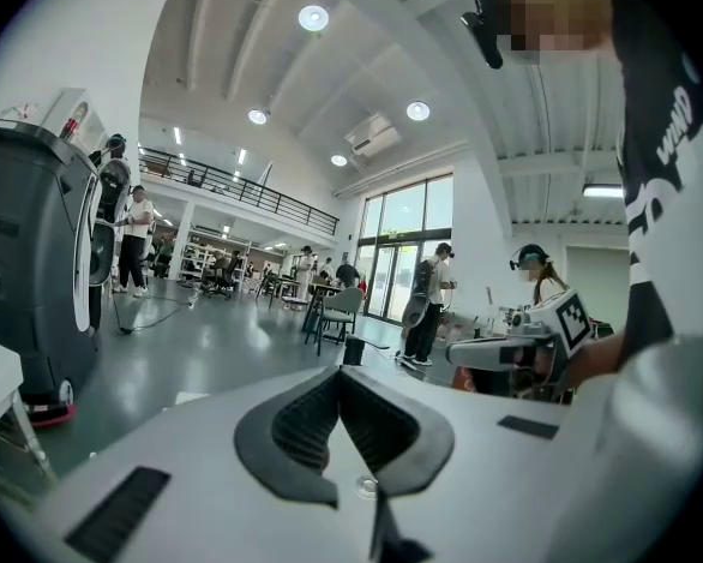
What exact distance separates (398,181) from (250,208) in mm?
4560

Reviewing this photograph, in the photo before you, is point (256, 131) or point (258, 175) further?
point (258, 175)

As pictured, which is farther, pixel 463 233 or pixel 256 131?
pixel 256 131

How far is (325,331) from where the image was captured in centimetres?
270.1

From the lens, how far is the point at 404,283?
16.033ft

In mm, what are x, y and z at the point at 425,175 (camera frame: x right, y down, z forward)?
(2067, -2890, 4398)

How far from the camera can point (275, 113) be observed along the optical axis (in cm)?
419.4

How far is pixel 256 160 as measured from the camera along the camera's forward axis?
218.46 inches

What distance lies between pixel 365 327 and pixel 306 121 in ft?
21.171

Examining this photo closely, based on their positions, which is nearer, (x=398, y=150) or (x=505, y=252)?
(x=505, y=252)

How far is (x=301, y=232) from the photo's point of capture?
6.003 meters

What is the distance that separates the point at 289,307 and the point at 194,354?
3.203 meters

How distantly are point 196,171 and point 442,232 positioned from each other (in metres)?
7.395

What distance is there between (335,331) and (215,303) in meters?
2.310

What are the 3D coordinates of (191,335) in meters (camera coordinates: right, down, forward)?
(-1.537, 0.537, 1.340)

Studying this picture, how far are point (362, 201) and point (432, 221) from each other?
2870 millimetres

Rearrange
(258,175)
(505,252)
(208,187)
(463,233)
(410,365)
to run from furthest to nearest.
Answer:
(258,175) → (208,187) → (463,233) → (505,252) → (410,365)

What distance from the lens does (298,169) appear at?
5.776 m

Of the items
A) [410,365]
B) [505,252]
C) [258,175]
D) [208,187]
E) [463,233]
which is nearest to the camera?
[410,365]

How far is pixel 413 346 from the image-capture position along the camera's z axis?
2275 millimetres

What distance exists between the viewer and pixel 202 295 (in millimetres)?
3052

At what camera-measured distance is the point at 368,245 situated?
598.5 centimetres

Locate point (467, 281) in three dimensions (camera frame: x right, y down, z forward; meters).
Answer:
(2.269, 0.008, 3.247)
